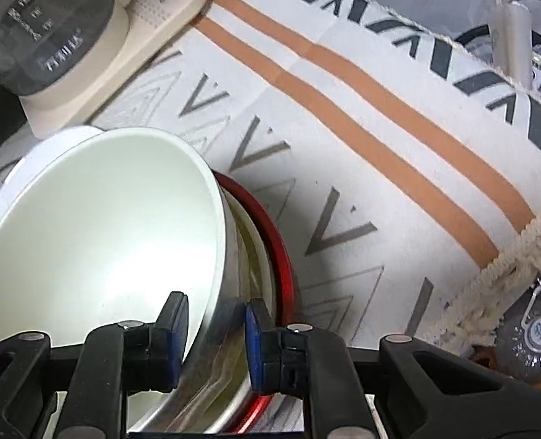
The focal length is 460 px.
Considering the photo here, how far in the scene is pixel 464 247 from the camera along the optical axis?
0.240 m

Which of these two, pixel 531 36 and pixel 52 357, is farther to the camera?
pixel 531 36

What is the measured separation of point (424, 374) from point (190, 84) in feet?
1.105

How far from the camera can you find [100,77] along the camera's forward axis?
0.383 metres

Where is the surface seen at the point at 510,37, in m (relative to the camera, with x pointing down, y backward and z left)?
(-0.275, -0.607, -0.383)

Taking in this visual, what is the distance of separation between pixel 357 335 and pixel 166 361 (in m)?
0.165

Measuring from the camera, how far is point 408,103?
28.3 centimetres

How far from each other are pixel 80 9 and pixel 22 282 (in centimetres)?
26.0

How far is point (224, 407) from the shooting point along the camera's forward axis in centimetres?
14.8

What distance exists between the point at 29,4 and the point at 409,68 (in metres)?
0.294

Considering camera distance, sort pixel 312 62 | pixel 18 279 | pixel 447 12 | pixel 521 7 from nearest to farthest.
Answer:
pixel 18 279
pixel 312 62
pixel 521 7
pixel 447 12

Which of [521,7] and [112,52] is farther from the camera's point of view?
[521,7]

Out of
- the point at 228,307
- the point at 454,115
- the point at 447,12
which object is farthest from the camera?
the point at 447,12

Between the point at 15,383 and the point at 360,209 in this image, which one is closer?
the point at 15,383

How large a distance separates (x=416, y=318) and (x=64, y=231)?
0.186 m

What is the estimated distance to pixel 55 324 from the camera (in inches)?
7.69

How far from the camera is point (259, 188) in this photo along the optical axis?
0.976 feet

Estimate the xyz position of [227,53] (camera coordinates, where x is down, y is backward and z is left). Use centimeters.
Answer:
(-13.8, -36.6, 3.4)

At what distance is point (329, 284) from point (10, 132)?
1.299ft

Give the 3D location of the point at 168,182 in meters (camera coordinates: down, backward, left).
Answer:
(-0.015, -0.188, 0.042)

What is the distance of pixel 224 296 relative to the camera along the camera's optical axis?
0.437 ft

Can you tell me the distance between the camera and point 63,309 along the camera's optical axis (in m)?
0.199

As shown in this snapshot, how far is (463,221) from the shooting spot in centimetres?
24.4
